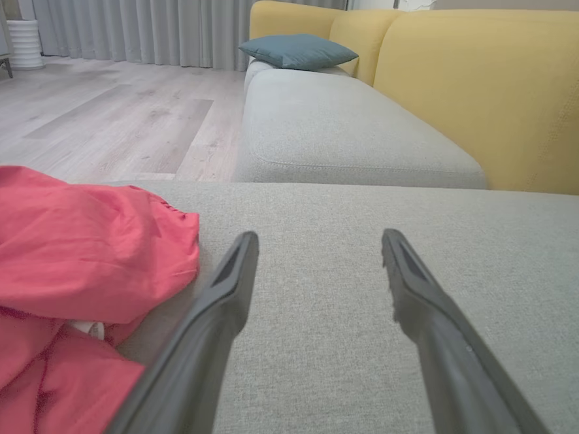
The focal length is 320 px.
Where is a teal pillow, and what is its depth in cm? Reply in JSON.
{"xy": [301, 50], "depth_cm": 158.8}
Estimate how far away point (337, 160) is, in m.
0.645
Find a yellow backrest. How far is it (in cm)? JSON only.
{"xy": [548, 86], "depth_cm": 62.4}
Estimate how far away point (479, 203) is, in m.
0.457
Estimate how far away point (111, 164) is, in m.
1.243
